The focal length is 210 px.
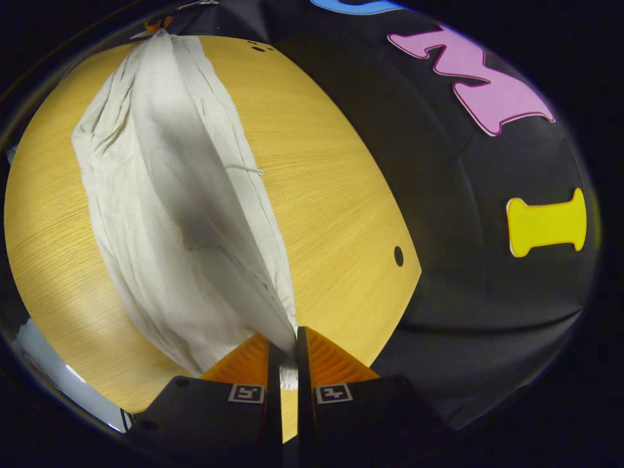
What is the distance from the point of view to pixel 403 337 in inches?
21.64

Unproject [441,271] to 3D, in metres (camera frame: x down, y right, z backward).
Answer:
(0.130, 0.419, -0.571)

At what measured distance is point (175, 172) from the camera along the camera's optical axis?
0.16 meters

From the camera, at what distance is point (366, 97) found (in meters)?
0.45

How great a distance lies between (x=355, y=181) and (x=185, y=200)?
1.182ft

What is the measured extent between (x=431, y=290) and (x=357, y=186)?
462 millimetres

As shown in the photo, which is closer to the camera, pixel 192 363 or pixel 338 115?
pixel 192 363

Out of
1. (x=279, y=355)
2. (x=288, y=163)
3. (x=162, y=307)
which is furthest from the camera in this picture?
(x=288, y=163)

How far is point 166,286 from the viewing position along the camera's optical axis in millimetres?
137

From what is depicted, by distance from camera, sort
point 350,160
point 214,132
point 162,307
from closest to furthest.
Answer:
point 162,307 < point 214,132 < point 350,160

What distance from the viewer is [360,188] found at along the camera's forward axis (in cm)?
44.6

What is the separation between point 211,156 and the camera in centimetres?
20.2

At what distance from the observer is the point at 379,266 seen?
16.22 inches

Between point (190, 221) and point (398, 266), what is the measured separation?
1.515ft

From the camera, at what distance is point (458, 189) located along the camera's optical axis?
1.412 feet

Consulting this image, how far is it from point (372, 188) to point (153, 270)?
1.577ft

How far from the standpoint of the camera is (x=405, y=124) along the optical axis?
0.43 m

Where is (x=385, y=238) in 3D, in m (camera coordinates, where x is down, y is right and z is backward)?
(0.012, 0.171, -0.463)

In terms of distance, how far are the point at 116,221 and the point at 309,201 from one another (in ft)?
0.86

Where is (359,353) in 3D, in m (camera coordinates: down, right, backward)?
(0.235, 0.090, -0.305)

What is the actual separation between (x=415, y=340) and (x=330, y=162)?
62.1 cm

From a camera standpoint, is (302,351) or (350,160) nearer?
(302,351)

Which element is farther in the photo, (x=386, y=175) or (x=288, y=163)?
(x=386, y=175)
